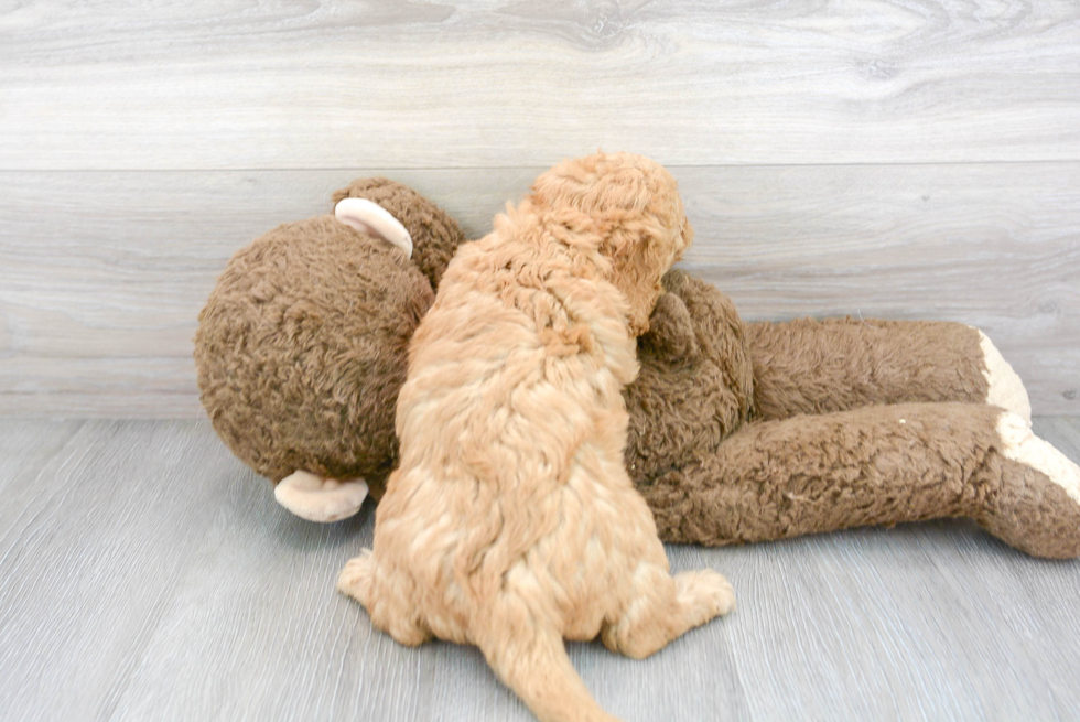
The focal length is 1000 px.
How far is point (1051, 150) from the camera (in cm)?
66.3
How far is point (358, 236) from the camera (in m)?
0.613
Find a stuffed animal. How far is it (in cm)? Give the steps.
Location: (324, 344)
Edges: (274, 493), (380, 179)
Size in pixels = sqrt((380 - 274)^2 + (493 - 179)^2) = 331 px
Physical size: about 19.5 cm
Depth = focal length * physical size / size in pixels = 1000 * 19.5 / 331 = 58.9 cm
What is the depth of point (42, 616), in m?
0.575
